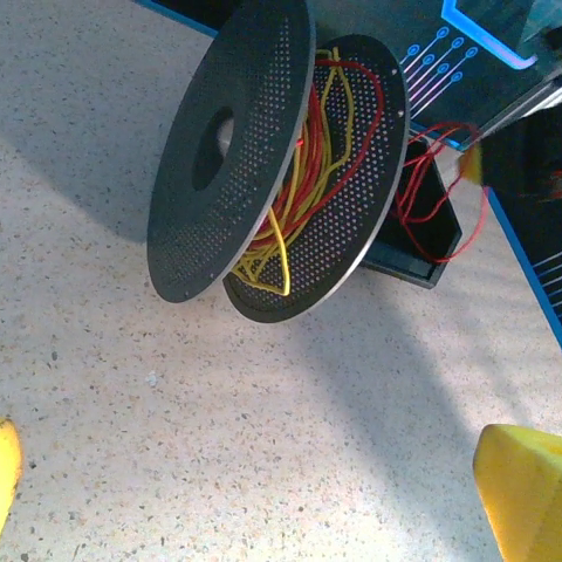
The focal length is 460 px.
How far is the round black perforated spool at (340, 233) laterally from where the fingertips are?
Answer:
0.051 metres to the right
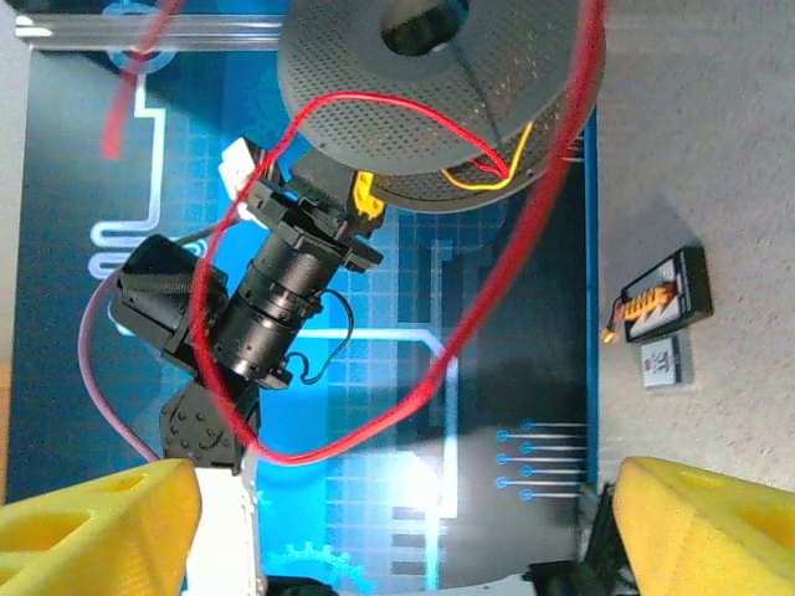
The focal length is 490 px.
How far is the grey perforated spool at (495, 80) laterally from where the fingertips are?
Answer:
0.047 metres to the right
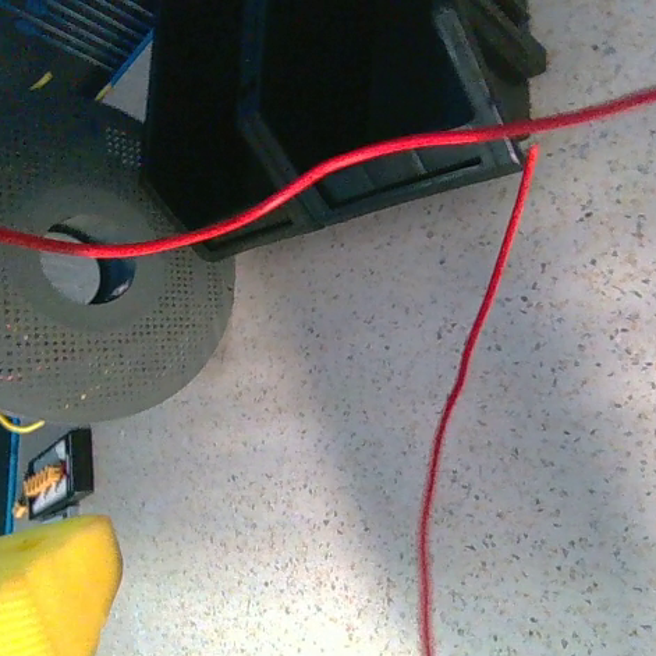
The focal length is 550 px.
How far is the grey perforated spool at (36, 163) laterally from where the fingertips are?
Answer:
0.199 metres to the left
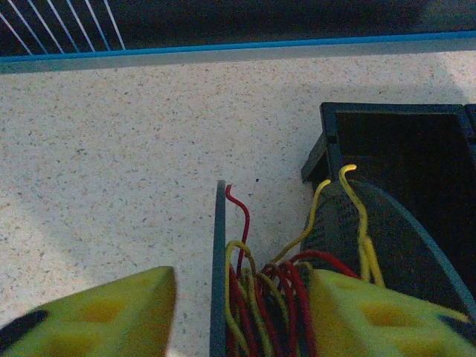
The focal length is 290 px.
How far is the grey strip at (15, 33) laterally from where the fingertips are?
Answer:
0.256 metres to the left
